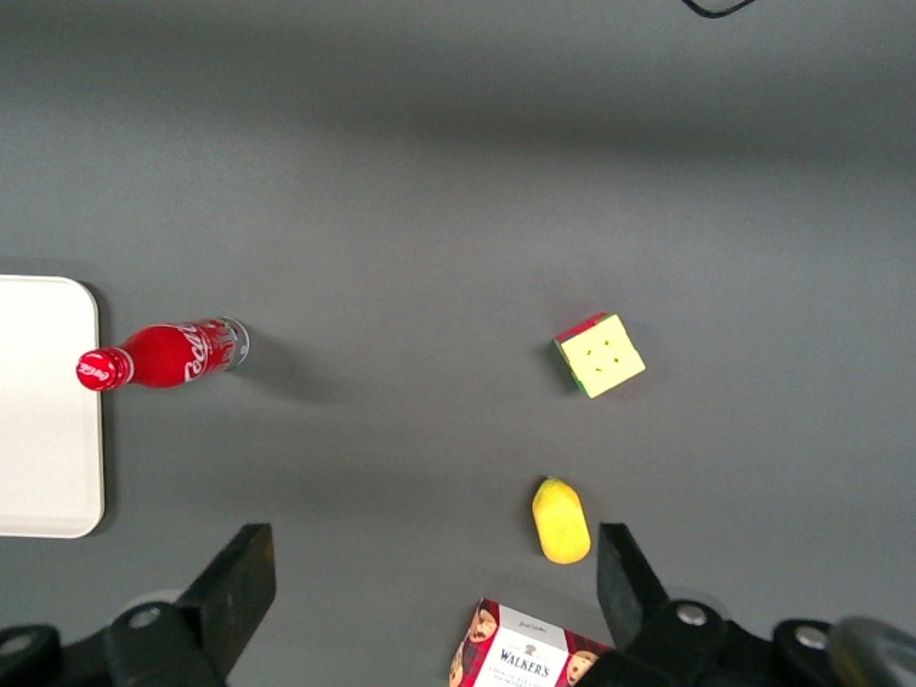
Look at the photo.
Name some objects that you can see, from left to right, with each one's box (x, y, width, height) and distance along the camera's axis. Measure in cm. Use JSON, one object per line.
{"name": "white tray", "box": [0, 275, 103, 263], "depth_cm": 55.0}
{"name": "red bottle", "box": [76, 318, 173, 73], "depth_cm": 40.7}
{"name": "red cookie box", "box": [449, 598, 162, 89], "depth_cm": 52.4}
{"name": "yellow mango", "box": [532, 477, 59, 87], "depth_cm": 50.0}
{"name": "yellow cube", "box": [554, 312, 91, 86], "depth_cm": 47.2}

